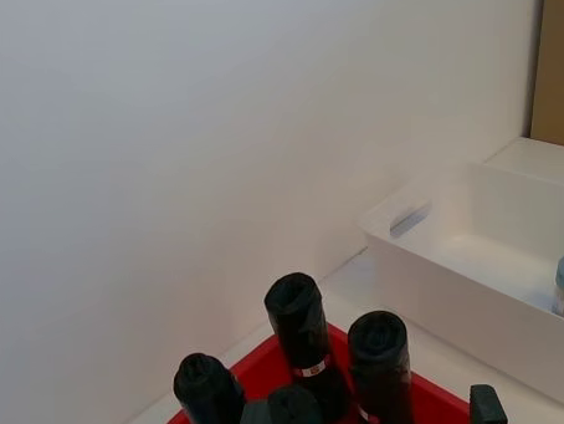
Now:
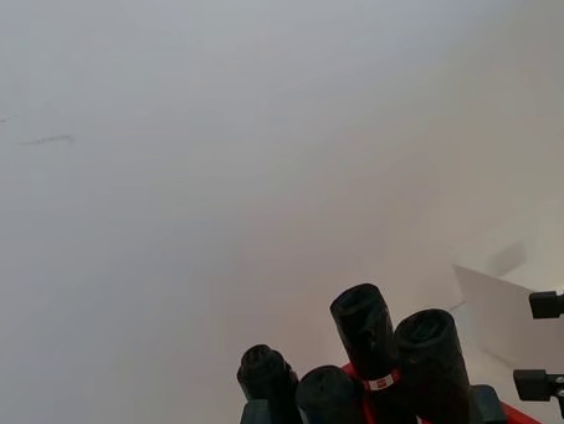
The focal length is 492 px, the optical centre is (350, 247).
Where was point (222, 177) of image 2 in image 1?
[114, 140]
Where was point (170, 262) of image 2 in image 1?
[53, 246]
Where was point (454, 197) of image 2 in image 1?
[357, 151]
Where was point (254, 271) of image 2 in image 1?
[154, 245]
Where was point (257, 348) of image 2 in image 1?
[194, 359]
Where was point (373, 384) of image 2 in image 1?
[306, 372]
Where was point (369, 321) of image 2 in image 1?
[310, 319]
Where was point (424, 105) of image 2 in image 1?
[336, 54]
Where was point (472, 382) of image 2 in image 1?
hidden
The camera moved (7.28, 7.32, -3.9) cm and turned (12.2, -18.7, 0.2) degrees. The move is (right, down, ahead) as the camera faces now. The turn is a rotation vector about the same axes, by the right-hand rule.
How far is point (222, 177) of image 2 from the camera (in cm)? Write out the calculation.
Match in image 1: (114, 140)
Lens distortion: small
Corrected for the turn = (114, 140) rotated by (-12.2, 18.7, -0.2) degrees = (293, 252)
Disparity in y = 252 − 177 = 75 px
Pixels from centre = 252 − 247 = 5 px
Depth = (focal length × move down − pixels from centre × move ahead) ÷ disparity = (492 × 7.32 − 5 × (-3.9)) ÷ 75 = (3601.44 − (-19.5)) ÷ 75 = 3620.94 ÷ 75 = 48.3 cm
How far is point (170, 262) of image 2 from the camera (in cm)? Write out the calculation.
Match in image 1: (53, 246)
Lens distortion: small
Corrected for the turn = (53, 246) rotated by (-12.2, 18.7, -0.2) degrees = (238, 347)
Disparity in y = 347 − 262 = 85 px
Pixels from centre = 347 − 247 = 100 px
Depth = (focal length × move down − pixels from centre × move ahead) ÷ disparity = (492 × 7.32 − 100 × (-3.9)) ÷ 85 = (3601.44 − (-390)) ÷ 85 = 3991.44 ÷ 85 = 47.0 cm
